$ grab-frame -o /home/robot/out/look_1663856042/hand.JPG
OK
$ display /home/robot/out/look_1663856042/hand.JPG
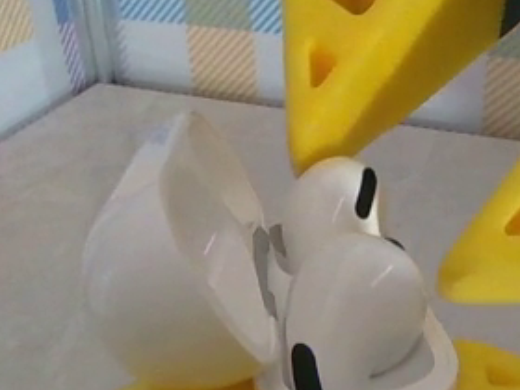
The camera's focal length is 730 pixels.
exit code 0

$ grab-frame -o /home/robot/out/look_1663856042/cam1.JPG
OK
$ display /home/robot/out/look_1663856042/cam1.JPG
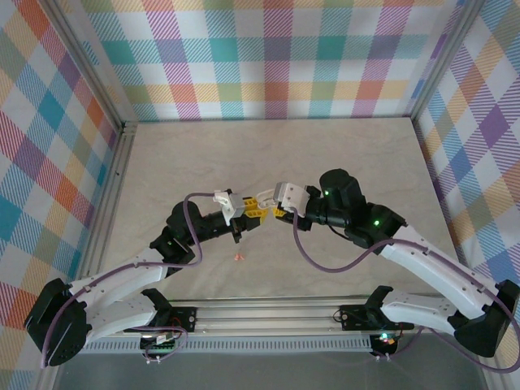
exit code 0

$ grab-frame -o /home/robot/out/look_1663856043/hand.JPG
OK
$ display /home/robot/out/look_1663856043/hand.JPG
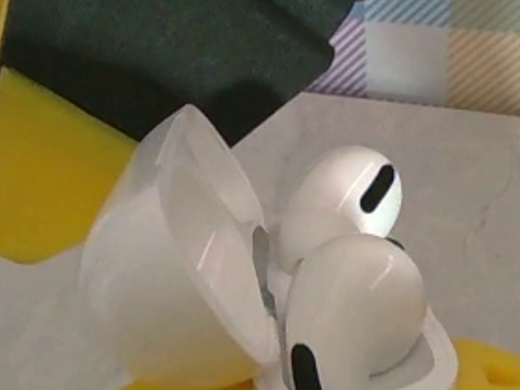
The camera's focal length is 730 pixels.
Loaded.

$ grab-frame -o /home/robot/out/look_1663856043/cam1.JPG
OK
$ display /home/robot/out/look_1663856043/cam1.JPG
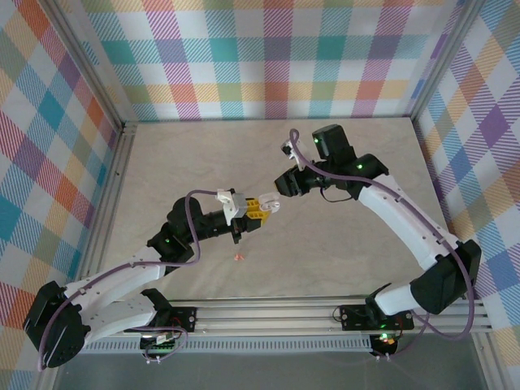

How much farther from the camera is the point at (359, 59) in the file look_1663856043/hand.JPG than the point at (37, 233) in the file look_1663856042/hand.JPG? 12.7 cm
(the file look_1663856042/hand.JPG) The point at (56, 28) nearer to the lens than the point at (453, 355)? Nope
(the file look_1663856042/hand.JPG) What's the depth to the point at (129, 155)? ~74.2 cm
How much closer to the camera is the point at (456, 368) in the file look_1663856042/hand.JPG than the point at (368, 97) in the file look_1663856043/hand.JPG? 71.1 cm
